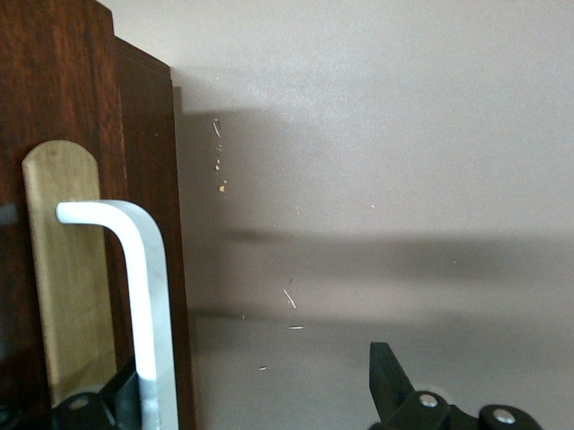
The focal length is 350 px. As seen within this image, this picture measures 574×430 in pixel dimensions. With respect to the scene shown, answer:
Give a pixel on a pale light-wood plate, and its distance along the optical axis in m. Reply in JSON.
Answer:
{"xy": [59, 287], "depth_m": 0.126}

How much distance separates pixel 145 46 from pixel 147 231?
0.214 meters

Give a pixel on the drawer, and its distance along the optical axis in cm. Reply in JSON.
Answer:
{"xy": [148, 179], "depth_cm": 23.1}

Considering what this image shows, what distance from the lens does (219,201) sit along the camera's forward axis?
0.274m

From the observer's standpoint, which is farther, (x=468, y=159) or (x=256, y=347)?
(x=256, y=347)

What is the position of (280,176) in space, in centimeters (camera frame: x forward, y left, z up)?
(26.2, 0.7, 3.2)

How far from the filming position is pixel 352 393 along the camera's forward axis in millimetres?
274

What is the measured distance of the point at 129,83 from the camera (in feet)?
0.697

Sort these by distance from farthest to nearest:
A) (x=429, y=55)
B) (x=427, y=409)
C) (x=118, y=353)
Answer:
(x=429, y=55) → (x=118, y=353) → (x=427, y=409)

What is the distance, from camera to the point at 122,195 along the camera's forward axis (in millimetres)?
165

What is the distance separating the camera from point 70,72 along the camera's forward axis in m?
0.139

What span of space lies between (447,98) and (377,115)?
0.152ft

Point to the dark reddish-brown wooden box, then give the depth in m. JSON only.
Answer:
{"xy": [54, 81], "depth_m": 0.132}

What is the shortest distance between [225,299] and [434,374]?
6.74 inches

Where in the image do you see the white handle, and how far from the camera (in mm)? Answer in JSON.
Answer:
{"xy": [148, 305], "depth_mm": 116}

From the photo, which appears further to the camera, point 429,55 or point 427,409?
point 429,55

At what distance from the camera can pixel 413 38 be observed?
0.230 m

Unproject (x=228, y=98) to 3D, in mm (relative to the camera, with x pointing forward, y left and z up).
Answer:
(261, 46, 90)

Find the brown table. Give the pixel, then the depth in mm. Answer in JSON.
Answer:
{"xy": [145, 134], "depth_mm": 229}

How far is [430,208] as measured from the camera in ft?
0.797

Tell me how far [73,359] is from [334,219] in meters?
0.180

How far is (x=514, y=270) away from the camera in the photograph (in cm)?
23.7
